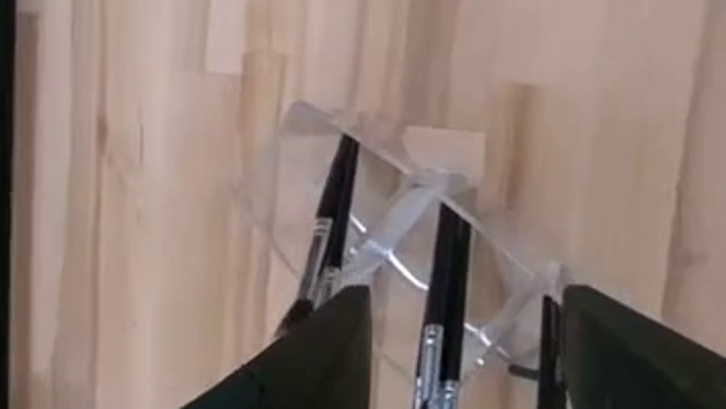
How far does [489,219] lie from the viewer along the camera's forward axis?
1.088 feet

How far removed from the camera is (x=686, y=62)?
29.5cm

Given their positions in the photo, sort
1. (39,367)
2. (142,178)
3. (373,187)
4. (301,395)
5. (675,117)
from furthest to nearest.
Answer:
1. (39,367)
2. (142,178)
3. (373,187)
4. (675,117)
5. (301,395)

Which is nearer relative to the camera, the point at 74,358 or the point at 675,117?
the point at 675,117

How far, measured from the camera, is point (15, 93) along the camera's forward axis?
1.380 ft

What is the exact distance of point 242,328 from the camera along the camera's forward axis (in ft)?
1.263

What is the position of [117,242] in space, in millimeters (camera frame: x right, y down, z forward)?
(-146, 23, 407)

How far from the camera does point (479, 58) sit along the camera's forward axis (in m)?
0.326

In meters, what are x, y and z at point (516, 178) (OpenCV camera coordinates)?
(0.077, -0.013, 0.325)

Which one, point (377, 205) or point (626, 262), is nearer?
point (626, 262)

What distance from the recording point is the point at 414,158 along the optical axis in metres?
0.342

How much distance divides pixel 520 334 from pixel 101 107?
27.3cm

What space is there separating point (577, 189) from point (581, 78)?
5.3cm

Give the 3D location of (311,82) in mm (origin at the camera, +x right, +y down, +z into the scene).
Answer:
(-27, -65, 356)

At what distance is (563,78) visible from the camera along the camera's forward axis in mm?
313

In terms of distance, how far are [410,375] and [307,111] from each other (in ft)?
0.498

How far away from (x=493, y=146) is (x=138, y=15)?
218 mm

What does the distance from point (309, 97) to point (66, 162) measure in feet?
0.539

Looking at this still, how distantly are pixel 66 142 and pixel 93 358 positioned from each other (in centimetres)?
13.4

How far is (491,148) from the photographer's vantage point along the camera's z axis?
0.328 meters

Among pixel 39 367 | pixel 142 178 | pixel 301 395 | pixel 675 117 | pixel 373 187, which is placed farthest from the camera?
pixel 39 367

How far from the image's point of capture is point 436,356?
26.3 centimetres

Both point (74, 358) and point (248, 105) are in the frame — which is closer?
point (248, 105)
